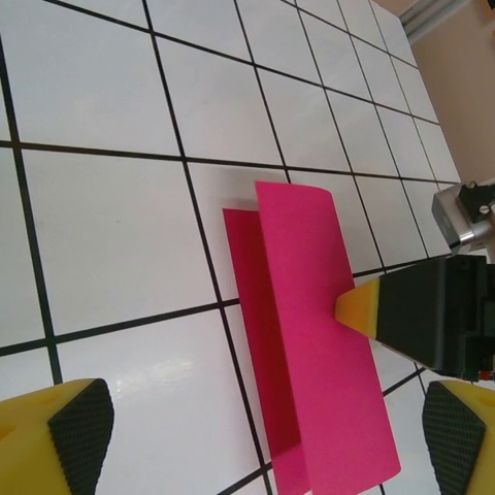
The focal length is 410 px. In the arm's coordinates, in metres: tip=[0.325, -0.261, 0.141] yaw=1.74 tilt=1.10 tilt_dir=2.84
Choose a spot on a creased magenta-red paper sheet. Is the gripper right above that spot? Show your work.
Creased magenta-red paper sheet: pixel (348, 451)
Spot straight below the gripper: (75, 421)
Gap right in the image ≈ 0.146 m
Gap up in the image ≈ -0.013 m
Image right, in the arm's axes = (cos(yaw), sin(yaw)) = (cos(1.74), sin(1.74)) = (-0.168, 0.986)
Image up, in the arm's axes = (-sin(yaw), cos(yaw)) = (-0.986, -0.168)
Move = gap right × image right + gap up × image up = 0.146 × (-0.168, 0.986) + (-0.013) × (-0.986, -0.168) = (-0.012, 0.146) m
Goal = tip + move = (0.325, -0.261) + (-0.012, 0.146) = (0.313, -0.115) m
Length of the move = √((-0.012)² + 0.146²) = 0.146 m
Lined up (within 0.02 m)? 0.146 ≥ 0.02, so no
